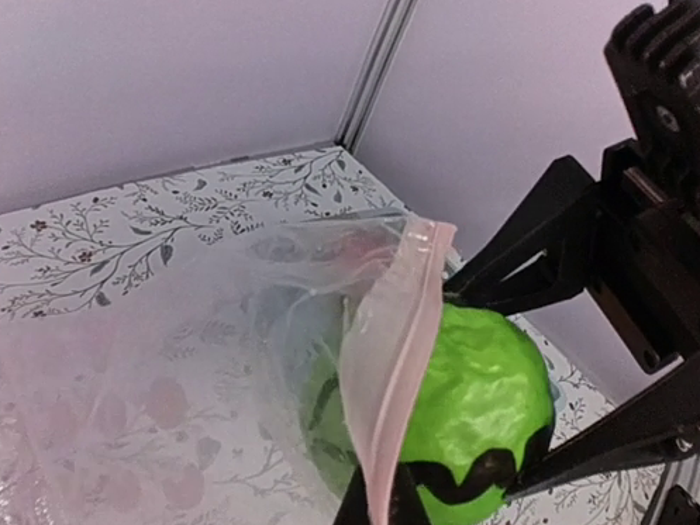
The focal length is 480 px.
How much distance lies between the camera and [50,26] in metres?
0.371

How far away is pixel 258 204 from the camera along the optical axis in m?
0.616

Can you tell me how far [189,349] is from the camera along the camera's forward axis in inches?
17.00

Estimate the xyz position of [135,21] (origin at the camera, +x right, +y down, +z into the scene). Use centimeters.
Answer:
(-23.3, -25.3, 43.5)

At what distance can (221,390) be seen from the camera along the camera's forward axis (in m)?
0.415

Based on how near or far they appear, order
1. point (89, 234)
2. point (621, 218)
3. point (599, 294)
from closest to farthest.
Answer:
1. point (621, 218)
2. point (599, 294)
3. point (89, 234)

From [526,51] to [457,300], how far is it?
0.548 meters

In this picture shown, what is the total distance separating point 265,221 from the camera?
597 millimetres

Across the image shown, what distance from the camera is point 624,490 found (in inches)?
18.09

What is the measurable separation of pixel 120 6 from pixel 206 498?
47.1cm

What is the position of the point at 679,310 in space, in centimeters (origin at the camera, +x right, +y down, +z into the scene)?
(10.2, 1.6, 12.4)

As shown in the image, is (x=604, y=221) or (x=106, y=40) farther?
(x=106, y=40)

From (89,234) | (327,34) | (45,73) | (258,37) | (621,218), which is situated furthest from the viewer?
(327,34)

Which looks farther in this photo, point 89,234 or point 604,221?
point 89,234

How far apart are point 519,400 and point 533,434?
0.040ft

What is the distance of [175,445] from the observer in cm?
36.2

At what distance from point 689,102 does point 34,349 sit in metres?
0.472

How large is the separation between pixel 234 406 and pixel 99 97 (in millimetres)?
363

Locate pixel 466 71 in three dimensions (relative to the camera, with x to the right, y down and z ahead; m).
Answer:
(0.169, -0.279, 0.649)

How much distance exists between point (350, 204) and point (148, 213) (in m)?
0.281

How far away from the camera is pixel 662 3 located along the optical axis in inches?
16.84

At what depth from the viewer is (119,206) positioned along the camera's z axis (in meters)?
0.526

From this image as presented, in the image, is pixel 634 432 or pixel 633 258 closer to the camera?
pixel 634 432
